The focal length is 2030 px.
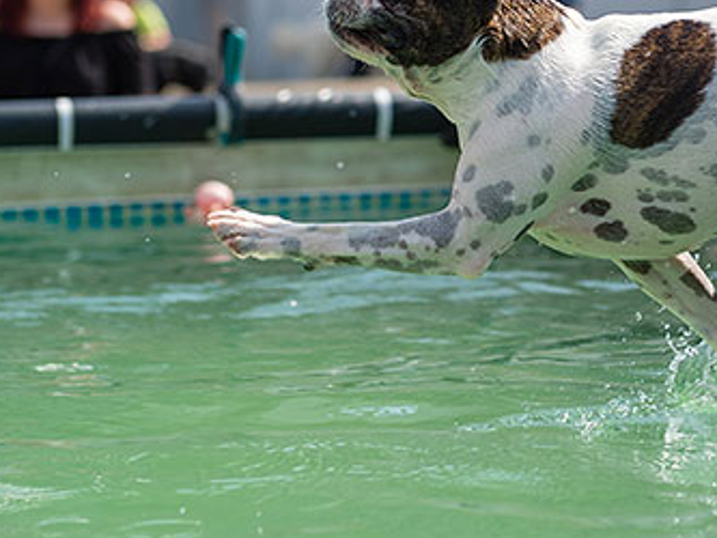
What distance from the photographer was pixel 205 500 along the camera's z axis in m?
4.60

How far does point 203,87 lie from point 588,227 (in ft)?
23.6

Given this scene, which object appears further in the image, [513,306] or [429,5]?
[513,306]

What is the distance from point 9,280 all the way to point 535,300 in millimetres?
2172

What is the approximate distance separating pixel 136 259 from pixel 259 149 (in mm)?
1772

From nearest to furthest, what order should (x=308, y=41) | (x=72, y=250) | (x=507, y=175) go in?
(x=507, y=175)
(x=72, y=250)
(x=308, y=41)

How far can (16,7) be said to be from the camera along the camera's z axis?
33.2 feet

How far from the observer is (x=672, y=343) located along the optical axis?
659cm

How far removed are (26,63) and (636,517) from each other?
6.43 m

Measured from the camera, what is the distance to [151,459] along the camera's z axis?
504 cm

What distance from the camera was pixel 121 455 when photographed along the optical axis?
16.7 ft

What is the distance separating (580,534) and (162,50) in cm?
773

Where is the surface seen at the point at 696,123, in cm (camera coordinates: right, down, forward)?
(77, -33, 464)

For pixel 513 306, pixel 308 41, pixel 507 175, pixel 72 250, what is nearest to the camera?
pixel 507 175

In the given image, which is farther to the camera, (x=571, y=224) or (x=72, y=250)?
(x=72, y=250)

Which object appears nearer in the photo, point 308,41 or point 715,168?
point 715,168

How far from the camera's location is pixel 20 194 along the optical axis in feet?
33.6

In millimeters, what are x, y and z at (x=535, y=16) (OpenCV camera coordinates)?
(410, -588, 4708)

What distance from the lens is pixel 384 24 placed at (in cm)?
463

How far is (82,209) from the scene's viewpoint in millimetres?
10256

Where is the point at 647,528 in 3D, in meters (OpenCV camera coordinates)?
(0.61, 0.54, 4.25)

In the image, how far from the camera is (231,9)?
22.4 m

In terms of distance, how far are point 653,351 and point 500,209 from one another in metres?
2.03
